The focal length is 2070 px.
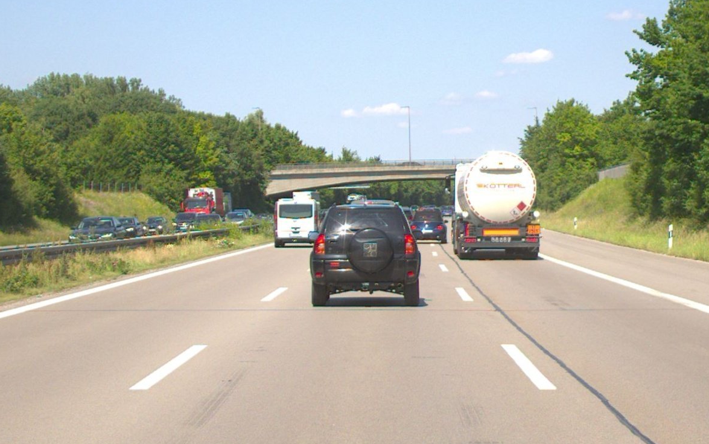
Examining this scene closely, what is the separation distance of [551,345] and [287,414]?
28.2 feet

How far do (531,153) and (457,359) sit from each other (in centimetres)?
4272

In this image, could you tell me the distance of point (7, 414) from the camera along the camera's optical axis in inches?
624

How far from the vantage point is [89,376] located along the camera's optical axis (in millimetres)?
19291

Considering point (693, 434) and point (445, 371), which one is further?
point (445, 371)

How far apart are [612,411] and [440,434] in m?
2.17

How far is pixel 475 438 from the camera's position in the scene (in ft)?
45.6

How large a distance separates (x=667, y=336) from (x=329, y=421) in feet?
35.1

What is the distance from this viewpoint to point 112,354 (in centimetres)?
2217

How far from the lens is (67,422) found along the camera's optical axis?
49.3ft

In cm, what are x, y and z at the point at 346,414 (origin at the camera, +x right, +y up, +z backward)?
(-6, -145, -1574)

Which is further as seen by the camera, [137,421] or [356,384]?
[356,384]

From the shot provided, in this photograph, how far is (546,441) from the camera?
1384 centimetres

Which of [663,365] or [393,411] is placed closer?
[393,411]

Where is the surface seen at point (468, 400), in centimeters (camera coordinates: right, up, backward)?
(93, -144, -1680)

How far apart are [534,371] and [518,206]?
44.0 meters

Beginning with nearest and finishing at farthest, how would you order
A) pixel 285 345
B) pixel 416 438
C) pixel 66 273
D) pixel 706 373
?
1. pixel 416 438
2. pixel 706 373
3. pixel 285 345
4. pixel 66 273

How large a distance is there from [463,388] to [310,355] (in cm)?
423

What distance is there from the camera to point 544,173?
63.8 m

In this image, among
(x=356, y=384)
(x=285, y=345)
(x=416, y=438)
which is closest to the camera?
(x=416, y=438)

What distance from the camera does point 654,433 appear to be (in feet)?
47.1

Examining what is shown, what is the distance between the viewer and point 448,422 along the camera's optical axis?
15192mm

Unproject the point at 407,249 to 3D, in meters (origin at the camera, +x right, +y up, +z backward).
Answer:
(0.81, -0.42, -31.69)
